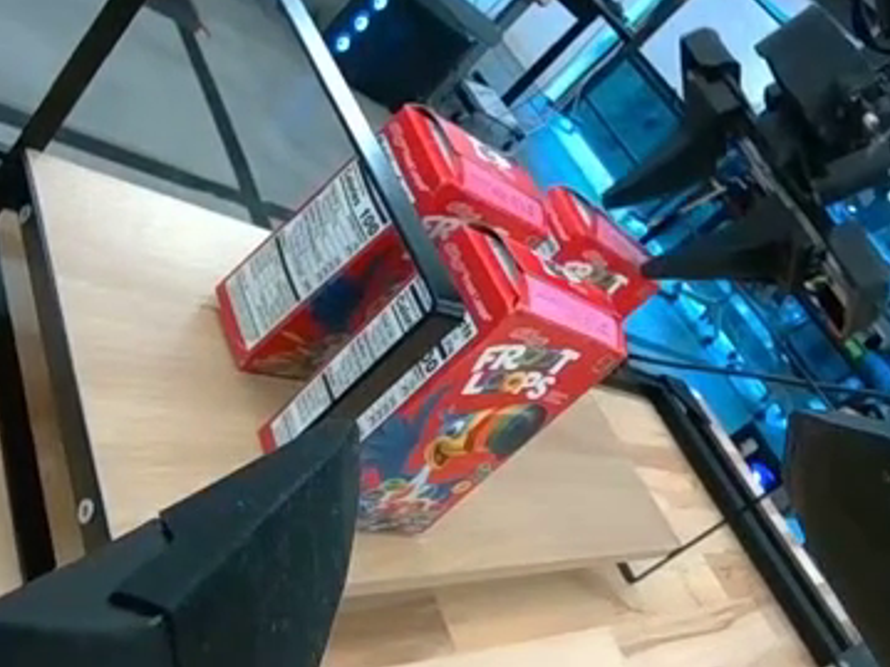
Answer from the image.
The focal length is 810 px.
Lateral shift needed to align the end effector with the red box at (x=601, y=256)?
Right 3.5 cm
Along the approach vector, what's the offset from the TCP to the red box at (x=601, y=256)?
23.6 cm
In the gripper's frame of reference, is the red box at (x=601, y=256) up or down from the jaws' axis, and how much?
Down 4.1 cm
